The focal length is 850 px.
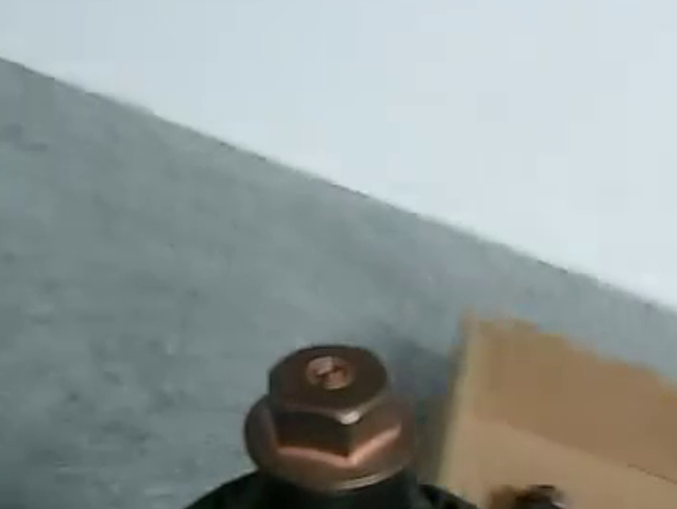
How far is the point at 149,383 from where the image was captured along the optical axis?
309 mm

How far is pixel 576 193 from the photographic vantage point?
0.422 meters

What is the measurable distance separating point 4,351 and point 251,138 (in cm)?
18.5

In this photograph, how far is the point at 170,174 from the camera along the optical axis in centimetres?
42.9

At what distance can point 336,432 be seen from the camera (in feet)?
0.346

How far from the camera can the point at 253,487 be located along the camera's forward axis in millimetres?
116

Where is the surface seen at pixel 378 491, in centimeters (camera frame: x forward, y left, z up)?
(10.7, -0.5, -3.0)

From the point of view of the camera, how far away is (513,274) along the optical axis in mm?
441

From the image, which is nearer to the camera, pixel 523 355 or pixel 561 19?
pixel 523 355

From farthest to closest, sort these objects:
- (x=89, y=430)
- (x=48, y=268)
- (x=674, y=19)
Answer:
(x=674, y=19) > (x=48, y=268) > (x=89, y=430)

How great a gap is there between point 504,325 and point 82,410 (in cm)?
15.1

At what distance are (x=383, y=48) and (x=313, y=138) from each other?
0.058 meters

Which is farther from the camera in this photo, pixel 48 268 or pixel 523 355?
pixel 48 268

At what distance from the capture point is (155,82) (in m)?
0.445

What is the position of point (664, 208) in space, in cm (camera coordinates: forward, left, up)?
(41.5, -16.0, 2.3)

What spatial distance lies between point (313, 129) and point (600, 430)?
208 mm

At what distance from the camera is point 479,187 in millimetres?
431
